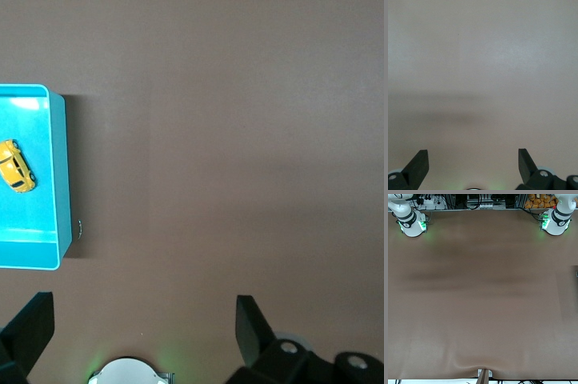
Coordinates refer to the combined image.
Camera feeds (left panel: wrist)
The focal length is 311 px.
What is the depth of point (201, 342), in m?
0.710
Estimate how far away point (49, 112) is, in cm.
50.3
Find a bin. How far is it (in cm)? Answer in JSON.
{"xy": [59, 184], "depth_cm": 56.1}
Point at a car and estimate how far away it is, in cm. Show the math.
Position in the image: (14, 167)
Opposite edges: (0, 142), (25, 191)
Size in pixels = √((25 - 0)² + (191 - 142)²) = 55 px
True size ≈ 10.4 cm
Depth = focal length × true size / size in pixels = 311 × 10.4 / 55 = 58.8 cm
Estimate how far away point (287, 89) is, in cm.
57.7
